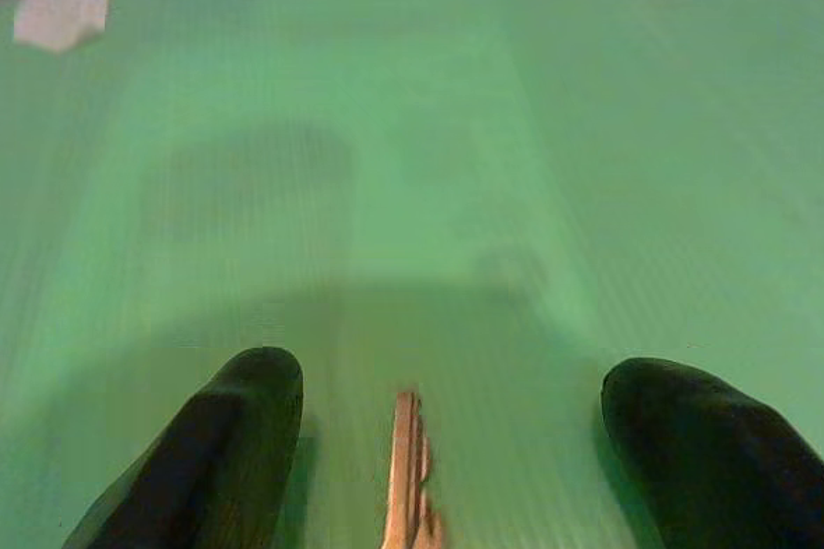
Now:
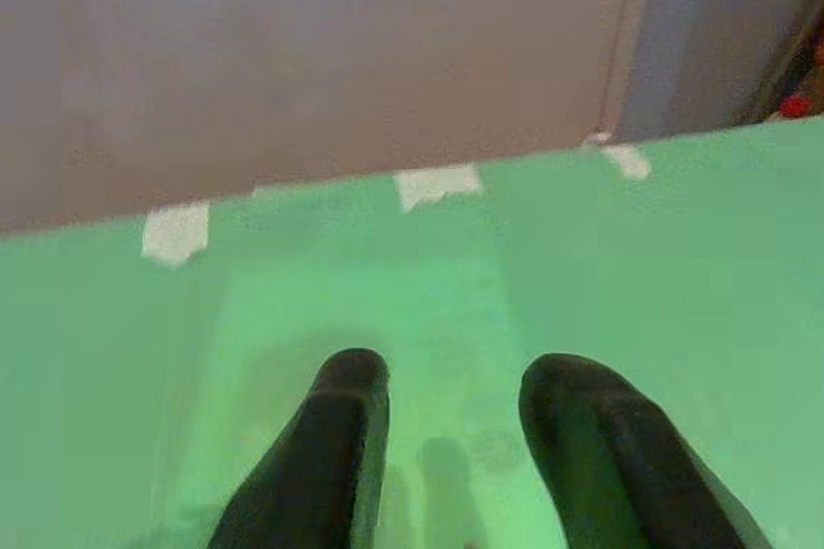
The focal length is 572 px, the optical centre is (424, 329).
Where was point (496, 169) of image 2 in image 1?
out of view
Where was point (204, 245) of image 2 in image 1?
[99, 25]
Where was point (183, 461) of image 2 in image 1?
[47, 302]
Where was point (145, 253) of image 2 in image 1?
[16, 41]
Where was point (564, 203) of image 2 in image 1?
out of view
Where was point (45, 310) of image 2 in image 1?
out of view
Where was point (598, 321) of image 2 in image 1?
[653, 104]
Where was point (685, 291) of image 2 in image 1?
[780, 61]
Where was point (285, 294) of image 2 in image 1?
[206, 83]
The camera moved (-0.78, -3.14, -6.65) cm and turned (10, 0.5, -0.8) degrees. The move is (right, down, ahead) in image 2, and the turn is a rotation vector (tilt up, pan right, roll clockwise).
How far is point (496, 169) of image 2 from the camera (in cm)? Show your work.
Match in image 1: out of view, so can't triangulate
Depth ≈ 31.0 cm
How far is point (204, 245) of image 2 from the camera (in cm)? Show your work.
Match in image 1: (99, 25)
Lens distortion: small
Without the rotation = (99, 25) rotated by (-10, -0.5, 0.8) degrees = (120, 138)
Parallax in y = 138 - 245 = -107 px
Pixels from centre = 138 - 329 = -191 px
Depth = (focal length · move down - pixels from centre · move ahead) / parallax = (572 · (-3.14) - (-191) · (-6.65)) / (-107) = (-1796.08 - 1270.15) / (-107) = -3066.23 / (-107) = 28.7 cm
